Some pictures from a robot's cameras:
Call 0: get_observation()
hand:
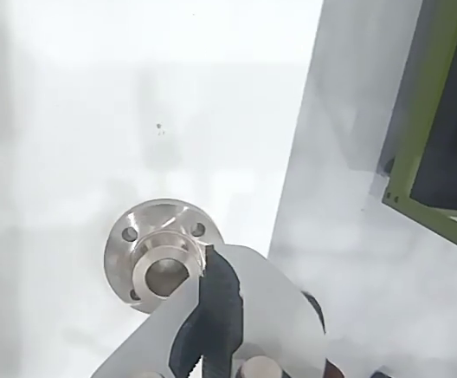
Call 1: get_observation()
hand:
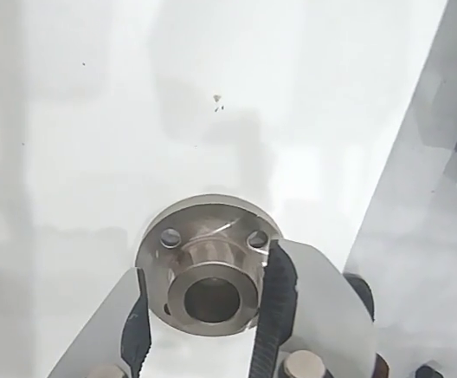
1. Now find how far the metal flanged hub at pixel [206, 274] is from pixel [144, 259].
~2.6 cm
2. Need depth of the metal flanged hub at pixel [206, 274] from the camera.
~12.9 cm
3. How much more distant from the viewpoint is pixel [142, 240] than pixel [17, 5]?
~2.1 cm
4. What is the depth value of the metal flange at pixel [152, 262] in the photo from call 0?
~17.1 cm
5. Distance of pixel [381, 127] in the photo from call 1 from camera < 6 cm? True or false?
False
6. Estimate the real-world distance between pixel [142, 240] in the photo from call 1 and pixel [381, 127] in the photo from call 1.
~8.6 cm
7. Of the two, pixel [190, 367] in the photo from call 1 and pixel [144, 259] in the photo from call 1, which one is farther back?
Pixel [190, 367] in the photo from call 1
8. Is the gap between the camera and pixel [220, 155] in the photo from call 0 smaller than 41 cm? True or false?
True
